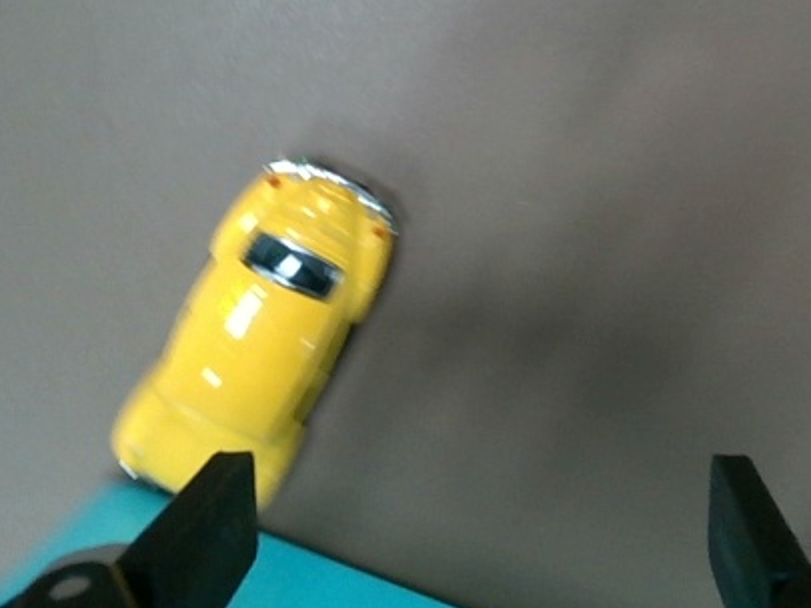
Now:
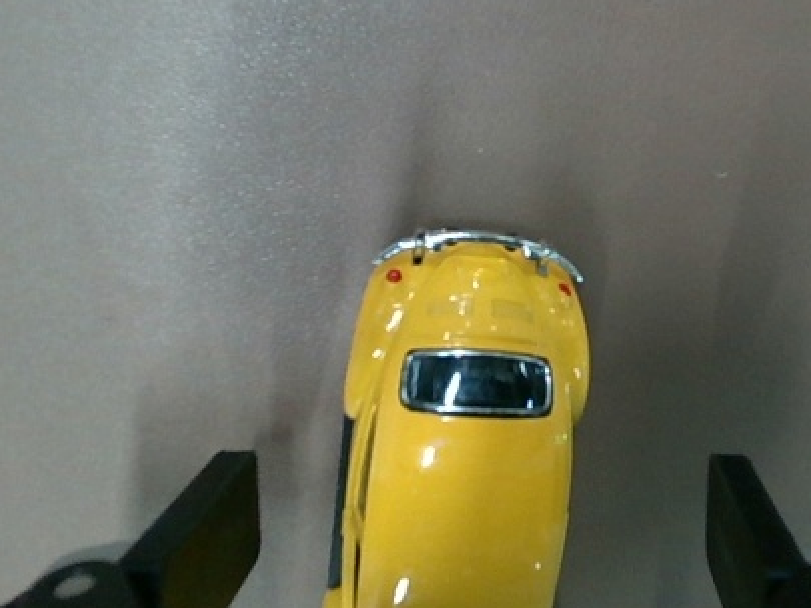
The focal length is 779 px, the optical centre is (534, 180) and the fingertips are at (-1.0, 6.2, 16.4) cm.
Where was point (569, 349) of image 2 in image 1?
[365, 271]
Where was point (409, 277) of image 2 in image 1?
[282, 186]
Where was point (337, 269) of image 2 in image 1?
[244, 162]
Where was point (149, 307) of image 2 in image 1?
[116, 139]
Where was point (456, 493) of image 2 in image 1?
[252, 328]
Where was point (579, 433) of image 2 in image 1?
[362, 330]
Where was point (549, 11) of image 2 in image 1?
[445, 51]
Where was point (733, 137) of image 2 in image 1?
[539, 179]
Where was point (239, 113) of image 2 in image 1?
[220, 39]
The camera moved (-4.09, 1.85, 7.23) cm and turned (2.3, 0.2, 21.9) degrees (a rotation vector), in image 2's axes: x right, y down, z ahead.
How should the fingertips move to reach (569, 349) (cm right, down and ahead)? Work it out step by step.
Match in image 1: (365, 271)
Lens distortion: small
Without the rotation = (365, 271) rotated by (-2.3, -0.2, -21.9) degrees = (413, 360)
Shift in x = 413 − 569 = -156 px
Pixels from centre = 413 − 534 = -121 px
Depth = (focal length × move right − pixels from centre × move ahead) ÷ shift = (779 × (-4.09) − (-121) × 7.23) ÷ (-156) = (-3186.11 − (-874.83)) ÷ (-156) = -2311.28 ÷ (-156) = 14.8 cm
Right of the camera = (x − centre x) × depth ÷ focal length = (569 − 534) × 14.8 ÷ 779 = 0.7 cm
Down from the camera = (y − centre y) × depth ÷ focal length = (349 − 180) × 14.8 ÷ 779 = 3.2 cm
From the fingertips = (right, down, depth) − fingertips = (0.7, 3.2, 14.8) − (-1.0, 6.2, 16.4) = (1.7, -3.0, -1.6) cm
If I closed now, would that point be between the fingertips? no
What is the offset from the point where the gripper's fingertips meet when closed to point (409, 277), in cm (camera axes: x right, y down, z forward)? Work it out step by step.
Match in image 1: (282, 186)
Lens distortion: small
Without the rotation = (282, 186) rotated by (-2.3, -0.2, -21.9) degrees = (305, 311)
Shift in x = 305 − 409 = -104 px
Pixels from centre = 305 − 534 = -229 px
Depth = (focal length × move right − pixels from centre × move ahead) ÷ shift = (779 × (-4.09) − (-229) × 7.23) ÷ (-104) = (-3186.11 − (-1655.67)) ÷ (-104) = -1530.44 ÷ (-104) = 14.7 cm
Right of the camera = (x − centre x) × depth ÷ focal length = (409 − 534) × 14.7 ÷ 779 = -2.4 cm
Down from the camera = (y − centre y) × depth ÷ focal length = (277 − 180) × 14.7 ÷ 779 = 1.8 cm
From the fingertips = (right, down, depth) − fingertips = (-2.4, 1.8, 14.7) − (-1.0, 6.2, 16.4) = (-1.4, -4.4, -1.7) cm
If I closed now, would that point be between the fingertips? no
